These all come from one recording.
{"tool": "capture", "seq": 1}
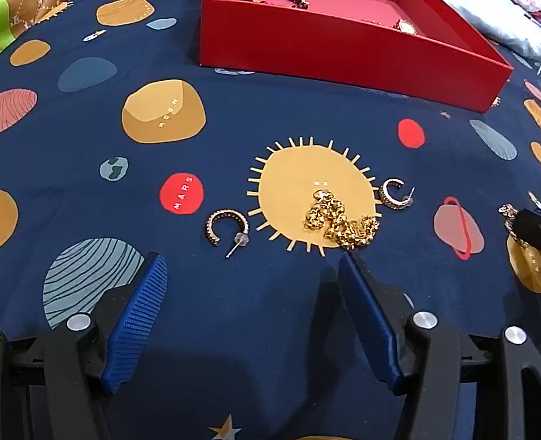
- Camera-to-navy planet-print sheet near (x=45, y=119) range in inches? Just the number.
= 5.9
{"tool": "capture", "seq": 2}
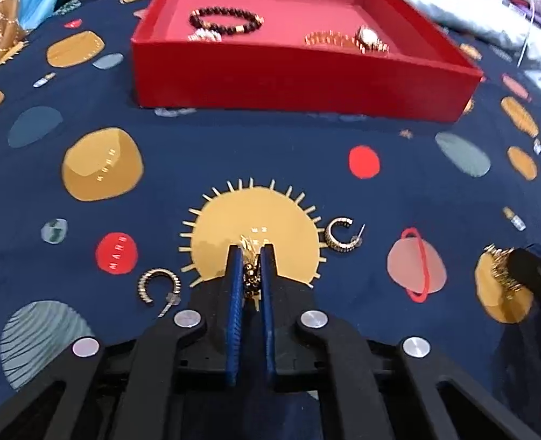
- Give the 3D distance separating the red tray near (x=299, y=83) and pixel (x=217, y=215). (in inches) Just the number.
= 3.7
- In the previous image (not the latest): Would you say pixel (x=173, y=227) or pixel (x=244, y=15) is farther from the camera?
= pixel (x=244, y=15)
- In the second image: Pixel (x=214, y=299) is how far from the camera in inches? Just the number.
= 3.6
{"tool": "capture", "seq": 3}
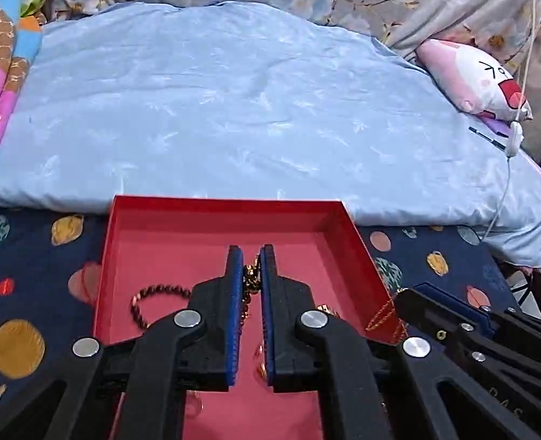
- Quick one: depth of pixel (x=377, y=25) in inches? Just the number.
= 37.4
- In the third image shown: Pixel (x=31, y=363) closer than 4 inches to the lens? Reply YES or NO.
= NO
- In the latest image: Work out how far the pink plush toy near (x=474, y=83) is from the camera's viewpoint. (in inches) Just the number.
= 31.6
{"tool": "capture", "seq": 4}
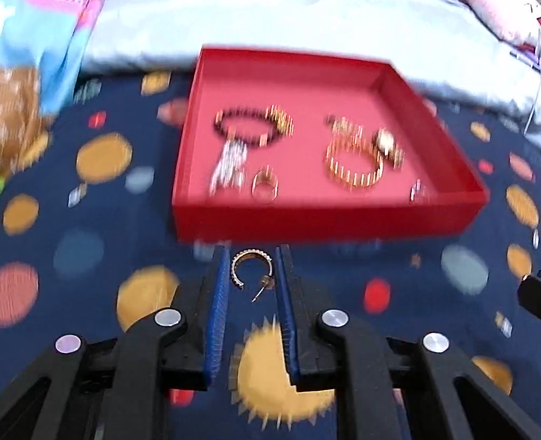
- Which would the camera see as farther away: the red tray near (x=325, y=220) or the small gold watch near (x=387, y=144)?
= small gold watch
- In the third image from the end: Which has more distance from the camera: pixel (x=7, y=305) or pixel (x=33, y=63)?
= pixel (x=33, y=63)
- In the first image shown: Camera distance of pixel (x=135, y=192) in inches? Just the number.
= 5.5
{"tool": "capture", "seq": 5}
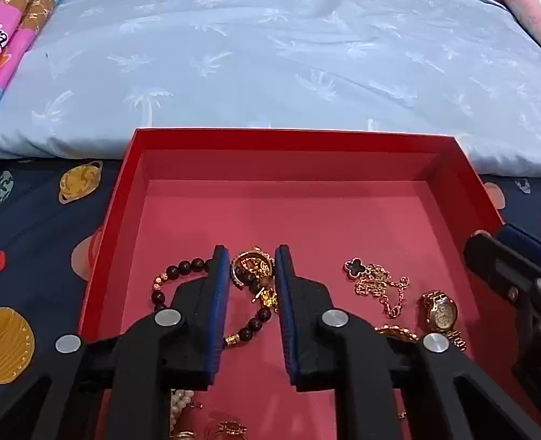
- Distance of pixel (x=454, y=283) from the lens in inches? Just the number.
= 8.1
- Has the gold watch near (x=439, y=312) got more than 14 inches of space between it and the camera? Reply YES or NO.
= NO
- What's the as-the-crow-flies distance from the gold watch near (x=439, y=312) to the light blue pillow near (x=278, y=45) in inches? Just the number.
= 11.5
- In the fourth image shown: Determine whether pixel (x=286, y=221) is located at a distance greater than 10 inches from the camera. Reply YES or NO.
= NO
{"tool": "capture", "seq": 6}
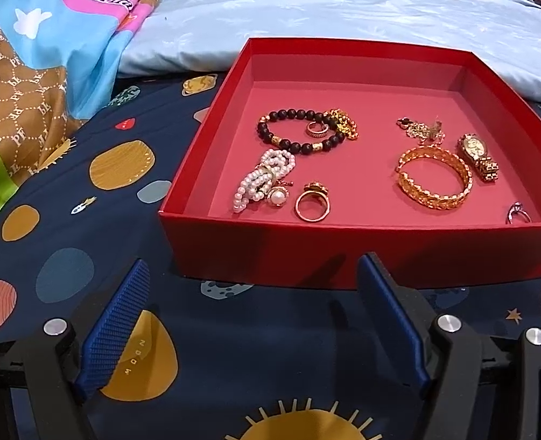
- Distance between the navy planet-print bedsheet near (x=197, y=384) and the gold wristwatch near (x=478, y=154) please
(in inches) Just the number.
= 9.4
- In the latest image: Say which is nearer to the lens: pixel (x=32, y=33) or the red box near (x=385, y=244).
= red box near (x=385, y=244)
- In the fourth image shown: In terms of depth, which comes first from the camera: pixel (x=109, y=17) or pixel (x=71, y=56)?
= pixel (x=71, y=56)
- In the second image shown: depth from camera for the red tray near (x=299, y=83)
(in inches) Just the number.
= 7.3
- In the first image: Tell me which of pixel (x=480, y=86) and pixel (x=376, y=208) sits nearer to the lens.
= pixel (x=376, y=208)
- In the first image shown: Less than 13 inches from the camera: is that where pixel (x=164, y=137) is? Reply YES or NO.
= YES
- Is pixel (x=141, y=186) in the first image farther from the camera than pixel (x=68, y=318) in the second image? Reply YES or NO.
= YES
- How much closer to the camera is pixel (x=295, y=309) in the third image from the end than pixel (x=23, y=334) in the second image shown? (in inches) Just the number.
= 0.8
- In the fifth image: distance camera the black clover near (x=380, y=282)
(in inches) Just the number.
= 8.1
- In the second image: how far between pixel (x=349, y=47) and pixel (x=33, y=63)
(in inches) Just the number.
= 11.5
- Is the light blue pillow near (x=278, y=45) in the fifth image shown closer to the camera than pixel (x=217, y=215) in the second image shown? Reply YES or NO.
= NO
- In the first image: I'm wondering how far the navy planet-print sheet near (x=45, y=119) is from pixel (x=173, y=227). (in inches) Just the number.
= 4.1
